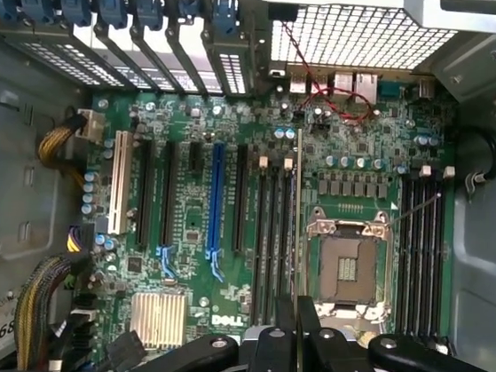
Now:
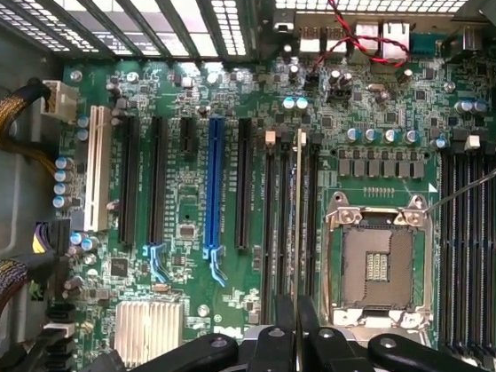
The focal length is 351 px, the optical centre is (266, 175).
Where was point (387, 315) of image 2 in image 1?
[354, 309]
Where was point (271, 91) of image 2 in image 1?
[265, 122]
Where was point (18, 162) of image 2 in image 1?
[56, 176]
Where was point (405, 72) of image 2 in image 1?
[374, 112]
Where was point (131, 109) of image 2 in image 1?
[148, 133]
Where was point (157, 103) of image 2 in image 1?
[170, 129]
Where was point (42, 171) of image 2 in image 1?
[72, 183]
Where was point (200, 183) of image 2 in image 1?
[204, 196]
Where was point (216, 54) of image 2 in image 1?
[220, 91]
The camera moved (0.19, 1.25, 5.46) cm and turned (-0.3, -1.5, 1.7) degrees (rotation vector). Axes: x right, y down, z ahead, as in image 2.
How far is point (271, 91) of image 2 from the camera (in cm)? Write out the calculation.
Same point in image 1: (265, 122)
Lens distortion: small
Without the rotation = (265, 122) rotated by (0.3, 1.5, -1.7) degrees = (273, 120)
Parallax in y = 120 − 91 = 29 px
Pixels from centre = 120 − 175 = -55 px
Depth = (focal length × move down − pixels from centre × move ahead) ÷ parallax = (351 × 1.25 − (-55) × 5.46) ÷ 29 = (438.75 − (-300.3)) ÷ 29 = 739.05 ÷ 29 = 25.5 cm
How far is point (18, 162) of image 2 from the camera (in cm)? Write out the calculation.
Same point in image 1: (56, 176)
Lens distortion: small
Without the rotation = (56, 176) rotated by (0.3, 1.5, -1.7) degrees = (68, 180)
Parallax in x = 68 − 18 = 50 px
Pixels from centre = 68 − 266 = -198 px
Depth = (focal length × move right − pixels from centre × move ahead) ÷ parallax = (351 × 0.19 − (-198) × 5.46) ÷ 50 = (66.69 − (-1081.08)) ÷ 50 = 1147.77 ÷ 50 = 23.0 cm
